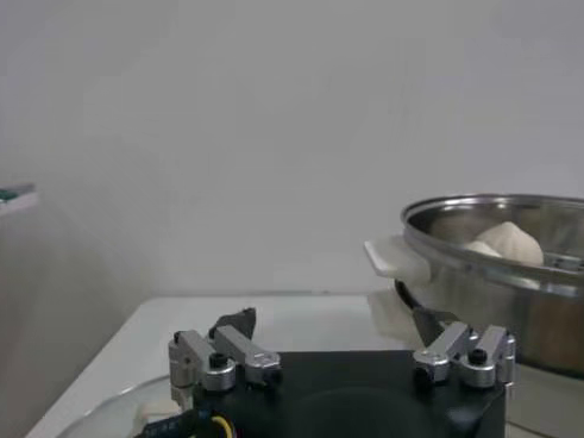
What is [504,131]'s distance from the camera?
646 millimetres

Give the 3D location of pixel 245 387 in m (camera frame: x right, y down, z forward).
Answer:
(-0.018, 0.067, 0.157)

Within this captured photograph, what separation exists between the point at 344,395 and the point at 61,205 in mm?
709

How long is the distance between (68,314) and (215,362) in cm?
72.6

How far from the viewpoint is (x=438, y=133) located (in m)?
0.651

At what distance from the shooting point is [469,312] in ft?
0.912

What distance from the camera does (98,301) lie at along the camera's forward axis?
2.463 feet

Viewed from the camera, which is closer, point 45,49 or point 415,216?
point 415,216

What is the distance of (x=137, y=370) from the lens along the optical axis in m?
0.514

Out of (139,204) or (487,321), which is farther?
(139,204)

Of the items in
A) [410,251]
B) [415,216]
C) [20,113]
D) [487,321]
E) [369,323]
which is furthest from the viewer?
[20,113]

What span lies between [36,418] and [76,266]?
0.354 metres

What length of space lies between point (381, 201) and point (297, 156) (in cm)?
16.6

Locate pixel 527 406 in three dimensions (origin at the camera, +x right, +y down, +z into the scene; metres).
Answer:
(0.168, 0.133, 0.264)

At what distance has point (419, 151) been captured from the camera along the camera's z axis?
66.0 cm

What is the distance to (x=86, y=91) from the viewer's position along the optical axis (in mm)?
659

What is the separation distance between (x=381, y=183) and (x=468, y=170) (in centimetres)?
15.4

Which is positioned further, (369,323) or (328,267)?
(328,267)

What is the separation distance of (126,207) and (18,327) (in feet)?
1.085

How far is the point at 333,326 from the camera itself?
0.613 meters

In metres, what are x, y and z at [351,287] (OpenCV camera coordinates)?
(0.112, 0.128, 0.726)

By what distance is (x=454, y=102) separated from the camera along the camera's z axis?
2.093 ft

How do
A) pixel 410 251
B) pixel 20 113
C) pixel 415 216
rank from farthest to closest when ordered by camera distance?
pixel 20 113 > pixel 415 216 > pixel 410 251
